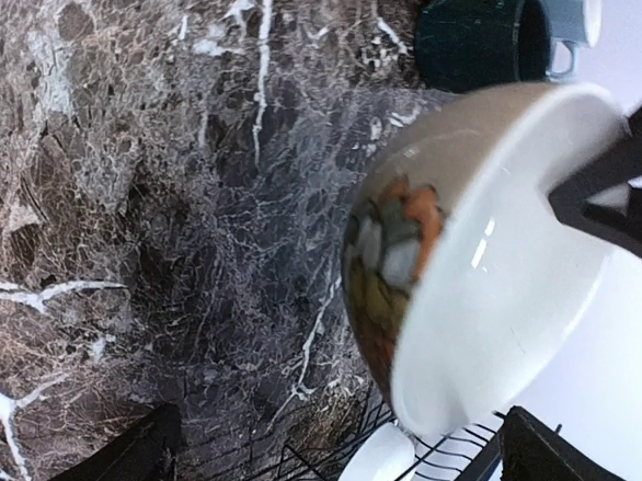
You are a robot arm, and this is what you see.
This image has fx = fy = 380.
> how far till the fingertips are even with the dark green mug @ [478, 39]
186 mm
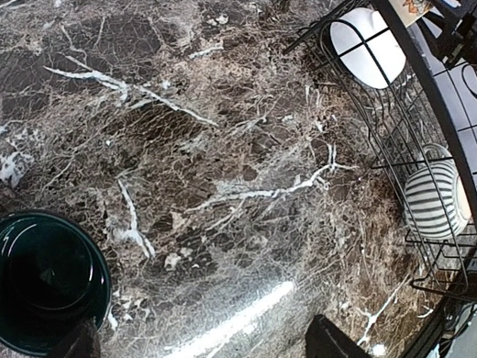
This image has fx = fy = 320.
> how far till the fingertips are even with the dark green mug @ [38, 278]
102 mm
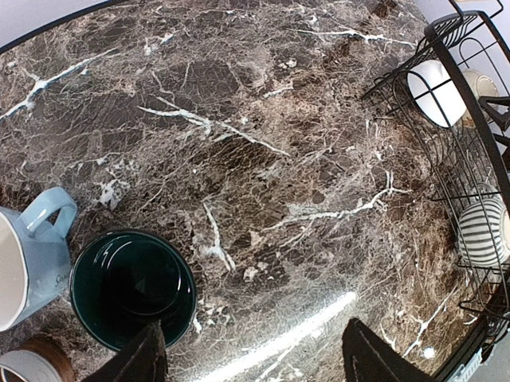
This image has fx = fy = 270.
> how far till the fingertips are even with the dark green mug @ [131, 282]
112 mm
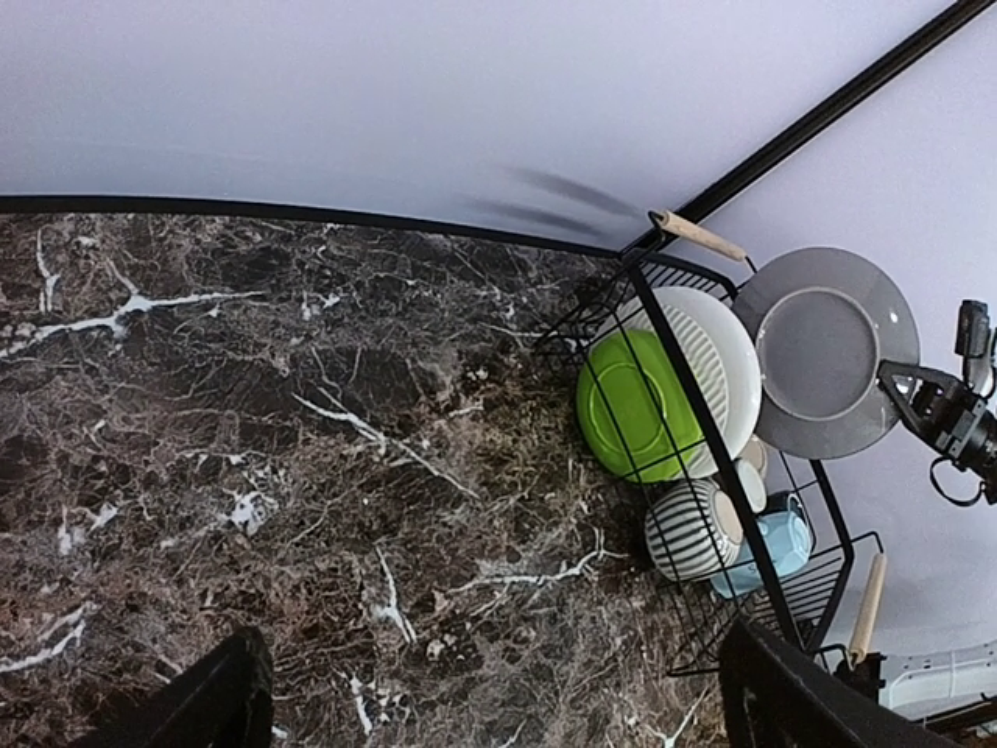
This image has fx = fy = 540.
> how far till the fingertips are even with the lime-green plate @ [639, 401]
372 mm
